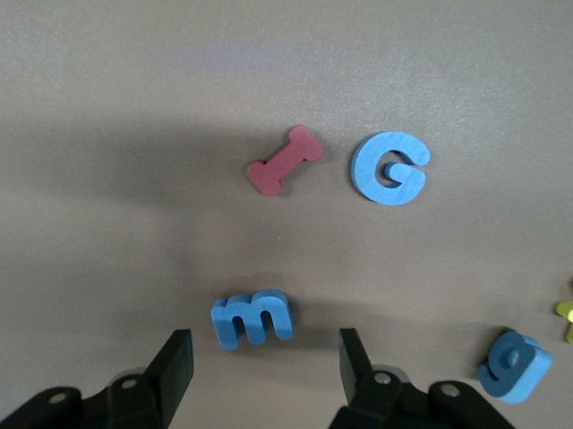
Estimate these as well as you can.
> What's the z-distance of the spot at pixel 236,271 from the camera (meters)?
Approximately 0.166 m.
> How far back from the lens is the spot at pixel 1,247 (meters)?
Approximately 0.166 m.
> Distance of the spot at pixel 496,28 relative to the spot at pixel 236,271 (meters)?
Approximately 0.152 m.
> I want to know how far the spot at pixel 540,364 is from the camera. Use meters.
Approximately 0.147 m.
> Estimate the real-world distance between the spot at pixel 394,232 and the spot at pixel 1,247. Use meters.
Approximately 0.188 m.
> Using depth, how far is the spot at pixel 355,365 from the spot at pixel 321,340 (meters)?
Approximately 0.054 m.
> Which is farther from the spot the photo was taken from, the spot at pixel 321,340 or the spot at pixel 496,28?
The spot at pixel 321,340.
